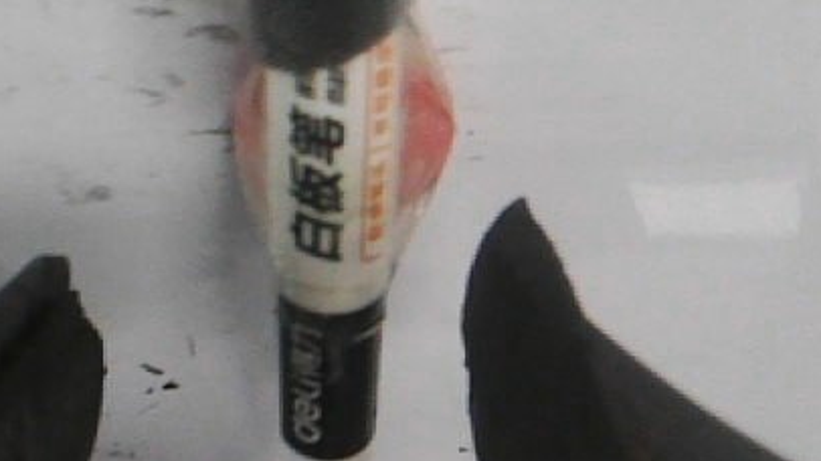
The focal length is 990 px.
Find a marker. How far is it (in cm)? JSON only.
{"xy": [344, 116], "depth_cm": 10.9}
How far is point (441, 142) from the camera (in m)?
0.124
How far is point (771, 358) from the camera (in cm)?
16.7
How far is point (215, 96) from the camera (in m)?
0.141
